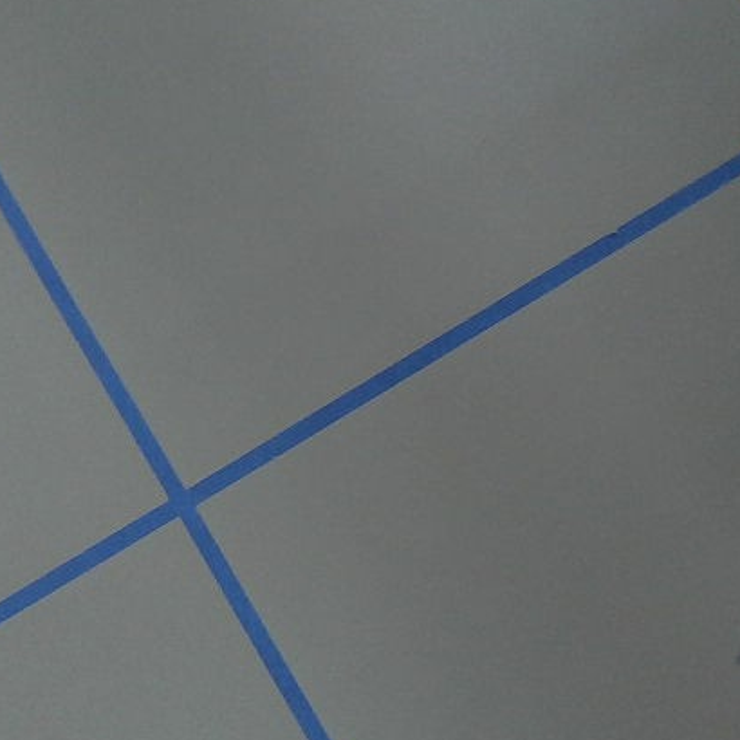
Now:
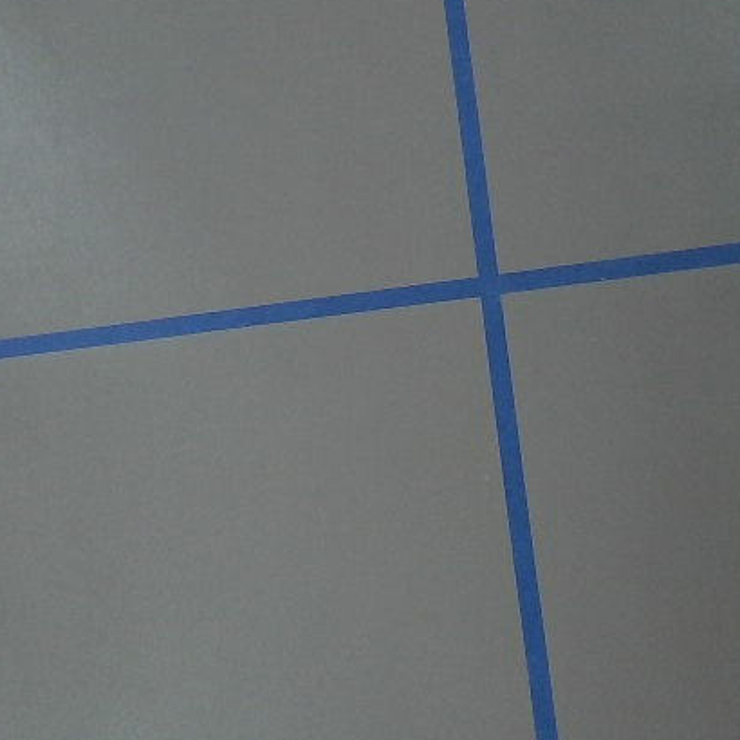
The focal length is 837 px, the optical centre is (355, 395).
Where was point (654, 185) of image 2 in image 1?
[283, 356]
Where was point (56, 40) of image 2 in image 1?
out of view
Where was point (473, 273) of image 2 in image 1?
[163, 499]
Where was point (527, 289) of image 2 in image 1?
[218, 491]
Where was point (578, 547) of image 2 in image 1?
[354, 696]
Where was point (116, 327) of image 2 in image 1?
out of view
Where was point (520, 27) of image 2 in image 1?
[114, 266]
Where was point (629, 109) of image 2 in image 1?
[234, 299]
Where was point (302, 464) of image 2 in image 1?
[90, 731]
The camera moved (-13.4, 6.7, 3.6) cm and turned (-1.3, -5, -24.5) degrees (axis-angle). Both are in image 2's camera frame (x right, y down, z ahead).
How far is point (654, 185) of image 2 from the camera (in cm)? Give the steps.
Same point in image 1: (283, 356)
Lens distortion: small
Corrected for the turn = (283, 356) rotated by (1.3, 5, 24.5) degrees = (381, 327)
Parallax in x = 381 - 654 = -273 px
Pixels from centre = 381 - 355 = 26 px
Depth = (focal length * move right - pixels from centre * move ahead) / parallax = (837 * (-13.4) - 26 * 3.6) / (-273) = (-11215.8 - 93.6) / (-273) = -11309.4 / (-273) = 41.4 cm
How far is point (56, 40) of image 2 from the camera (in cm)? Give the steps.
Same point in image 1: out of view, so can't triangulate
Estimated depth: about 45.5 cm
